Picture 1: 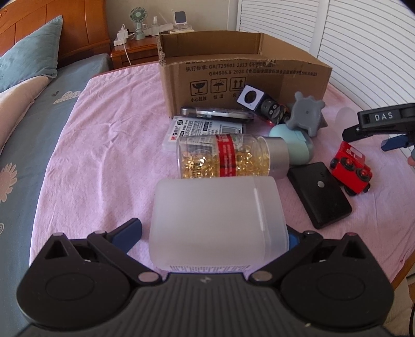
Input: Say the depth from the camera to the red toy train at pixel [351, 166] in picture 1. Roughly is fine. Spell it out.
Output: one hundred fifty-five millimetres
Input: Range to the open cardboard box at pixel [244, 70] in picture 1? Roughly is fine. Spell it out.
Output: two hundred one millimetres
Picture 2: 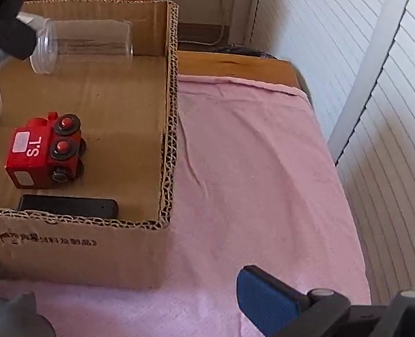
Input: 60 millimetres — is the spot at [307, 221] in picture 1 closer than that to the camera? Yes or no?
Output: no
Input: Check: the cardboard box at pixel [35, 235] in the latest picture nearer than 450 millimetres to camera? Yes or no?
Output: yes
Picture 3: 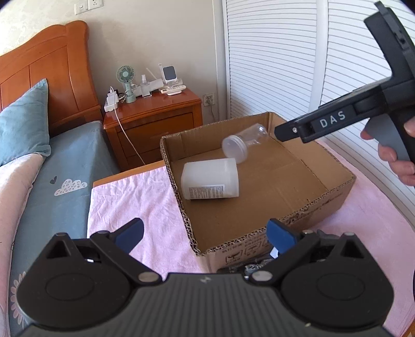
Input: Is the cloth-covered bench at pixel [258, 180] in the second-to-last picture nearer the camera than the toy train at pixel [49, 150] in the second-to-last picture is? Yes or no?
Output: no
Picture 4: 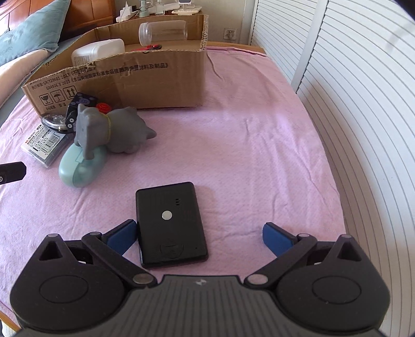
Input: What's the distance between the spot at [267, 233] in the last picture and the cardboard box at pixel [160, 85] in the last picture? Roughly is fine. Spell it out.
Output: one hundred seventy-six millimetres
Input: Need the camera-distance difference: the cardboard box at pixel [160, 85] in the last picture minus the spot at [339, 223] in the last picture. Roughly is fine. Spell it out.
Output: thirty-nine millimetres
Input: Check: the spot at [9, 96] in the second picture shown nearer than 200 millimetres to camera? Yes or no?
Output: no
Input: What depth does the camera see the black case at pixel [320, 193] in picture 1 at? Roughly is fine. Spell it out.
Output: one hundred fifty-nine millimetres
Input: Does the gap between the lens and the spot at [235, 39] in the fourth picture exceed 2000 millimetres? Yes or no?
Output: no
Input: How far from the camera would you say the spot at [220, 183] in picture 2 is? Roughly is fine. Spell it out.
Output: three hundred fourteen millimetres
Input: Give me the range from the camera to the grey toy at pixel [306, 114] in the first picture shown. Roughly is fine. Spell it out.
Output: one hundred seventy-nine millimetres
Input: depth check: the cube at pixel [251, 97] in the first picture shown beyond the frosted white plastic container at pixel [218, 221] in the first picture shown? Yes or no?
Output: yes
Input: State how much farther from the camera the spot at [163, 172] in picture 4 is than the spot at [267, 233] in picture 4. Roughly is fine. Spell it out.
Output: fifty-two millimetres
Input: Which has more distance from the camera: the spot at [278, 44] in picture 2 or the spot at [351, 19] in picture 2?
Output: the spot at [278, 44] in picture 2
